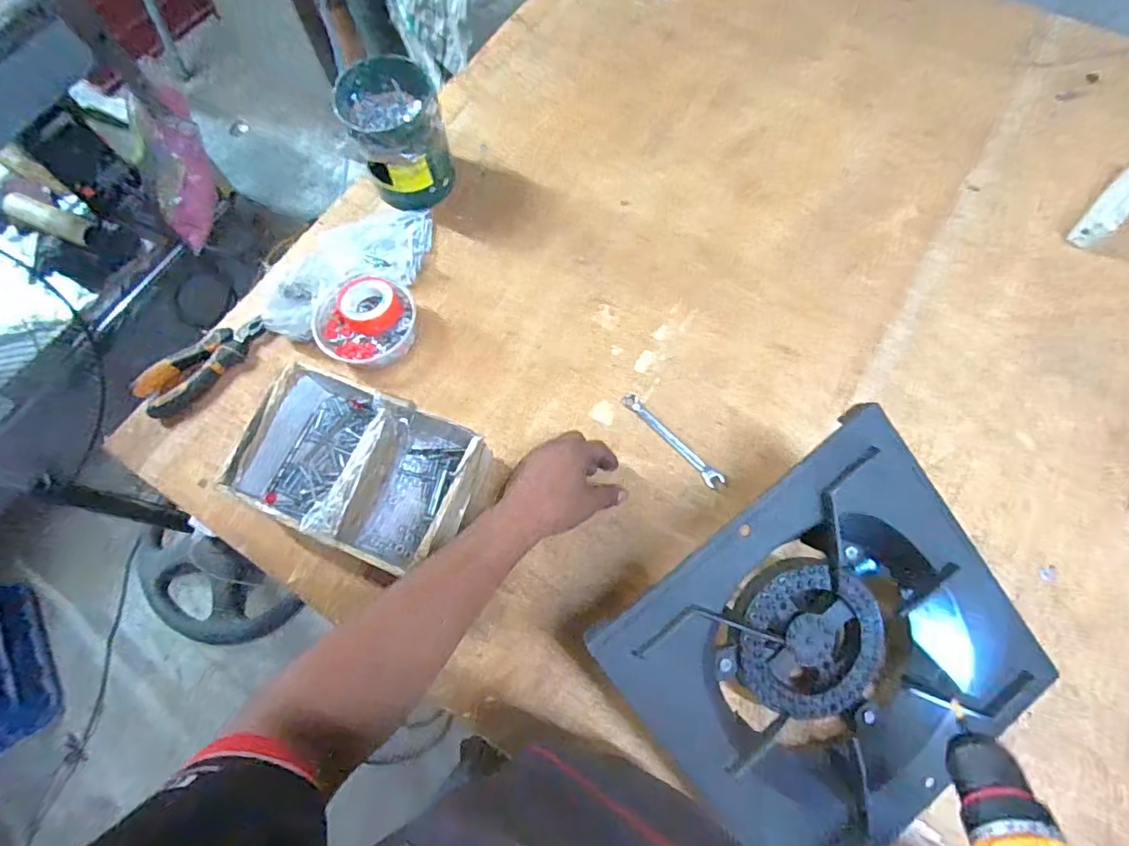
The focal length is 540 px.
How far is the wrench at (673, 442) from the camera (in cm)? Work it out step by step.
Opposite edges: (626, 395), (721, 486)
True size across the line of sight ≈ 14.4 cm
Size in pixels = sqrt((721 - 626)^2 + (486 - 395)^2) = 132 px
Distance from the camera = focal length * true size / size in pixels = 540 * 14.4 / 132 = 58.9 cm
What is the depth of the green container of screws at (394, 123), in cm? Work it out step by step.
Opposite edges: (362, 59), (440, 202)
True size across the line of sight ≈ 20.1 cm
Size in pixels = sqrt((440 - 362)^2 + (202 - 59)^2) = 163 px
Distance from the camera = focal length * true size / size in pixels = 540 * 20.1 / 163 = 66.6 cm
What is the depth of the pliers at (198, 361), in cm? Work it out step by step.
Opposite edges: (145, 411), (263, 322)
True size across the line of sight ≈ 17.2 cm
Size in pixels = sqrt((263 - 145)^2 + (411 - 322)^2) = 148 px
Distance from the camera = focal length * true size / size in pixels = 540 * 17.2 / 148 = 62.8 cm
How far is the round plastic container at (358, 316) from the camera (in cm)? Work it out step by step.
Opposite edges: (312, 320), (417, 320)
True size across the line of sight ≈ 12.2 cm
Size in pixels = 417 - 312 = 105 px
Distance from the camera = focal length * true size / size in pixels = 540 * 12.2 / 105 = 62.7 cm
